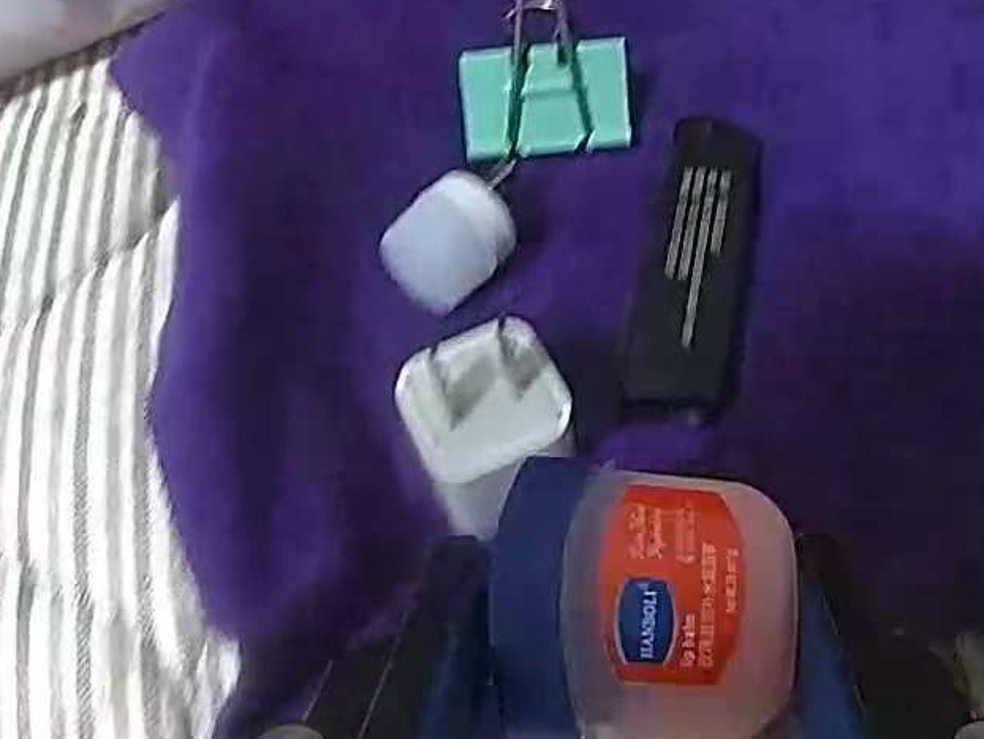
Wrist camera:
(1) If x increases rightward in the image, is the image x of the black flat bar minus the image x of the mint binder clip negative or positive?
Solution: positive
(2) To nest the black flat bar onto the white charger plug, which horizontal direction must the black flat bar move as the camera sees it: left or right?
Solution: left
(3) Once the photo is flipped left to right, which side of the frame holds the purple towel seen at [885, 230], left or right?
Solution: left
